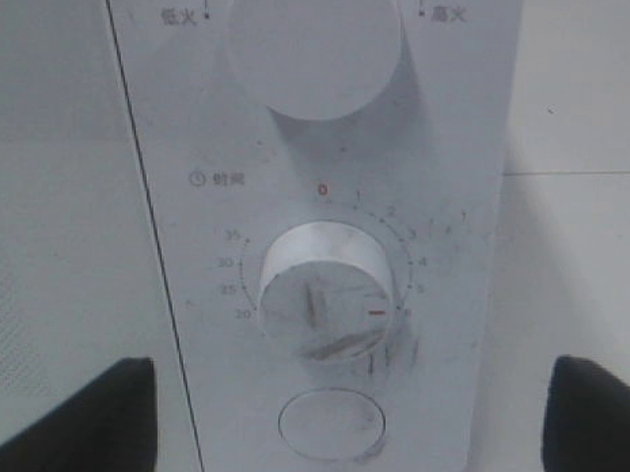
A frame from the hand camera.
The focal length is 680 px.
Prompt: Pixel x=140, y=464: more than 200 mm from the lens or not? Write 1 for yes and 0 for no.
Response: 0

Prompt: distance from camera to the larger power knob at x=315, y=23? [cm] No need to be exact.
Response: 14 cm

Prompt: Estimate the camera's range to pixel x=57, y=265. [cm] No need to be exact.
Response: 20 cm

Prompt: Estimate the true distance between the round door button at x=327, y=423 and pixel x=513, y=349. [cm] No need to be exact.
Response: 13 cm

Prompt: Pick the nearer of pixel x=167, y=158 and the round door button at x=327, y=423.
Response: pixel x=167, y=158

